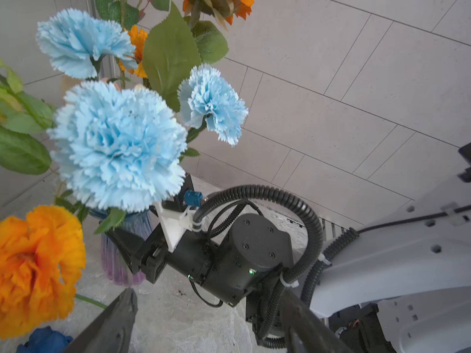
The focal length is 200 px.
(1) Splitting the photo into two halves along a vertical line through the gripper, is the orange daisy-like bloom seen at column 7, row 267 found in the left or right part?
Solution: left
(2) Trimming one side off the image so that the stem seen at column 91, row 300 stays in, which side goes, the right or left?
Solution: right
